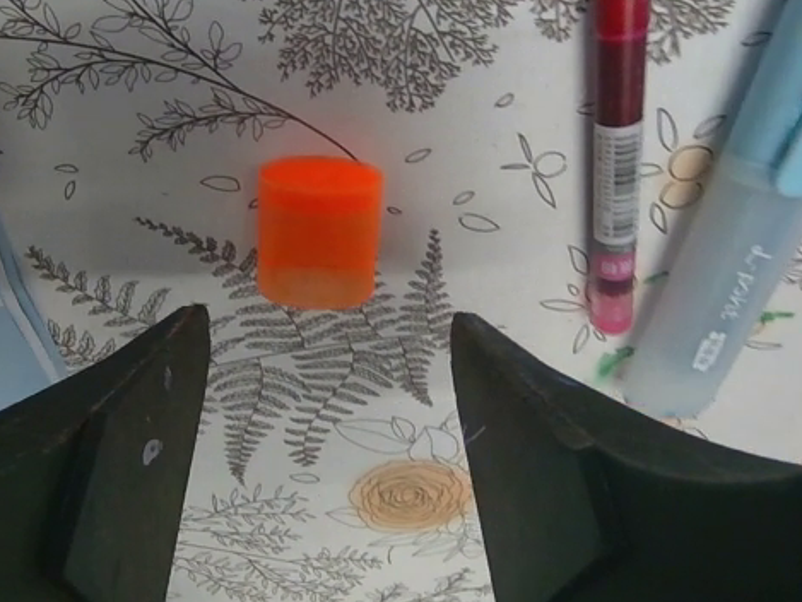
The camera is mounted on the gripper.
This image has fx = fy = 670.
Please report the left/right offset of the bright orange cap from the gripper. Give it in cm.
0.2 centimetres to the left
How far forward until the jaws are level with the bright orange cap, in cm?
0.9 centimetres
